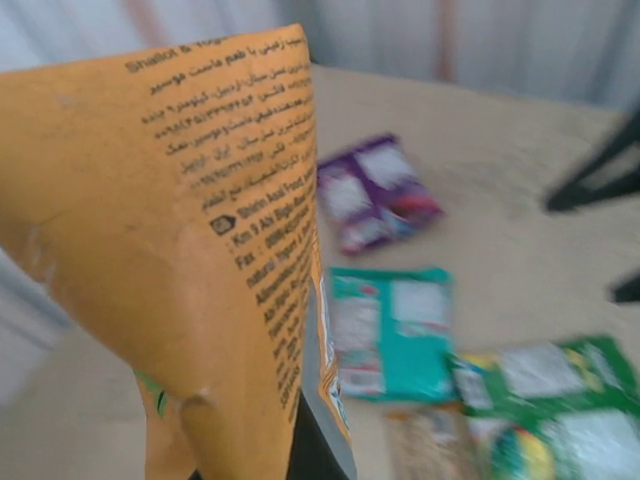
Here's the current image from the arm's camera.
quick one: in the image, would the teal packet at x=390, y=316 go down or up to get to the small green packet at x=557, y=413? down
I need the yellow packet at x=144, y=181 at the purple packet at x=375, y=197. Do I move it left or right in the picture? right
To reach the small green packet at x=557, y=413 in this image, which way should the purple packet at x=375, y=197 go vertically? down
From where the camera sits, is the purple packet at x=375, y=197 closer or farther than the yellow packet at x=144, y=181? farther
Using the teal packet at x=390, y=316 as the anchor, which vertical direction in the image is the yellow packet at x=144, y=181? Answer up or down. up
